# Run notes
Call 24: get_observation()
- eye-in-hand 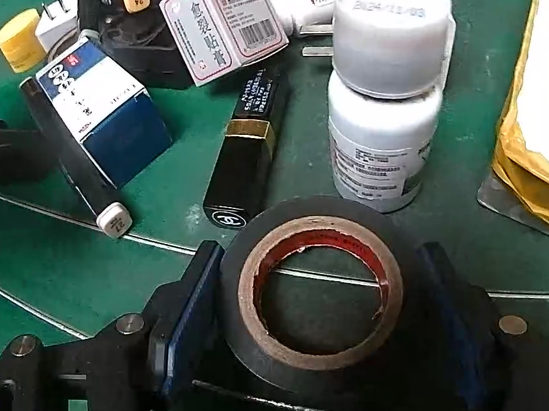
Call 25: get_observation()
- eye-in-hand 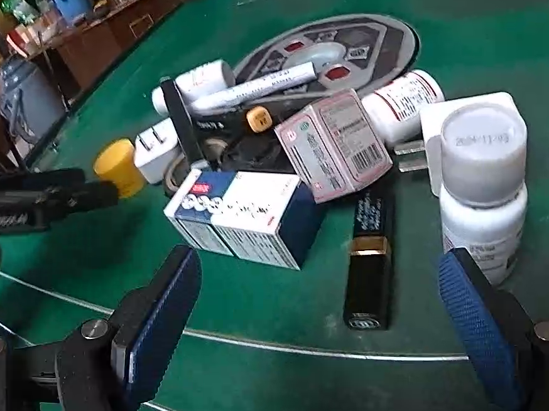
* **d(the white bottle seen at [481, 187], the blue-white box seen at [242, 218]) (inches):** 4.5
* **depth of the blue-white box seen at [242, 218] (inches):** 7.2
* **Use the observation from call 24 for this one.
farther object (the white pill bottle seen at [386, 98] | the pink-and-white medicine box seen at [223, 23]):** pink-and-white medicine box
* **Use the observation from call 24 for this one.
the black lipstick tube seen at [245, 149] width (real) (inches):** 0.8
